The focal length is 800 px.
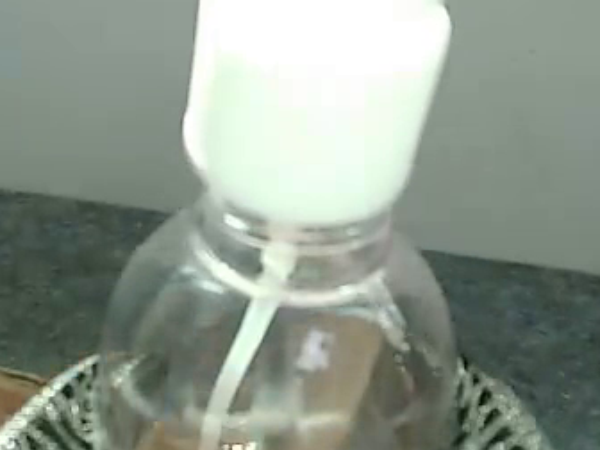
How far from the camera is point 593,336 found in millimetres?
252

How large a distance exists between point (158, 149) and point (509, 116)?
0.120 m

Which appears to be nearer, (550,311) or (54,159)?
(550,311)

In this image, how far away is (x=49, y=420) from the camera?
0.328ft

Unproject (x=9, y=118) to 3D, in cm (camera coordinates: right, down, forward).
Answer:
(-10.3, -3.8, 28.6)

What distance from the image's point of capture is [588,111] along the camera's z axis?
251 millimetres

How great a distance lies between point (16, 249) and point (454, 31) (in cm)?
15.9

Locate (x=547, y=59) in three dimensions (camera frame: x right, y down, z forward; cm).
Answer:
(7.5, -5.0, 24.3)

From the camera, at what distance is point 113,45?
0.865ft

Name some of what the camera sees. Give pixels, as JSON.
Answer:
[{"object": "capped spray bottle", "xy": [275, 356]}]

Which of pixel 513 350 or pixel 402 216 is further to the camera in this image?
pixel 402 216

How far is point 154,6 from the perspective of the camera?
25.3 centimetres

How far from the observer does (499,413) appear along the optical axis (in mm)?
99

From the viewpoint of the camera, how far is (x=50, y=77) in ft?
0.898

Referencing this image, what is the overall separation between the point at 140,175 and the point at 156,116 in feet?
0.084

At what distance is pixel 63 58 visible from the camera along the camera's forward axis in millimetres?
269

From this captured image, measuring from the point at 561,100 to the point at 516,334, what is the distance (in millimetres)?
74
